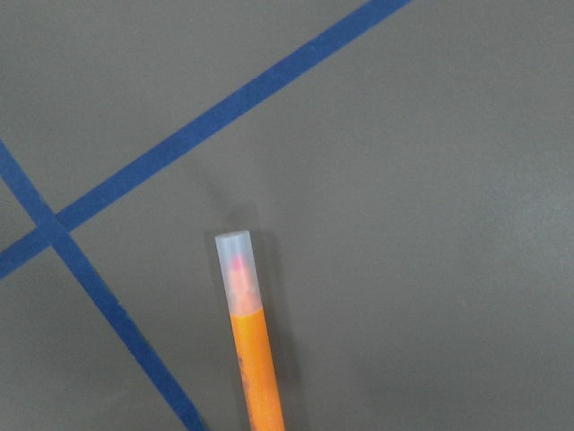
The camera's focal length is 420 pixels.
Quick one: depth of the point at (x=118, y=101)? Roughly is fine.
approx. 18 centimeters
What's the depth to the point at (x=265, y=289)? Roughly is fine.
approx. 20 centimeters
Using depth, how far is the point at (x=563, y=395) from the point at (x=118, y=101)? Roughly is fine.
approx. 25 centimeters
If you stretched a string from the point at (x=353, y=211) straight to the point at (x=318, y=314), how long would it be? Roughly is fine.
approx. 5 centimeters
